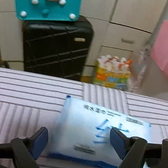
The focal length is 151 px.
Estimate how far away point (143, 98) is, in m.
0.241
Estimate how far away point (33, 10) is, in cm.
57.6
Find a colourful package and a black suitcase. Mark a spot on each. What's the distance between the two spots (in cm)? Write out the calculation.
Colourful package: pixel (112, 72), depth: about 101.6 cm
Black suitcase: pixel (55, 48), depth: about 70.6 cm
Offset in the image plane: about 35.6 cm
Depth offset = 101.6 - 70.6 = 31.0 cm
Total distance = sqrt(offset in the image plane^2 + depth offset^2) = sqrt(35.6^2 + 31.0^2) = 47.2 cm
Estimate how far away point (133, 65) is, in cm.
102.3
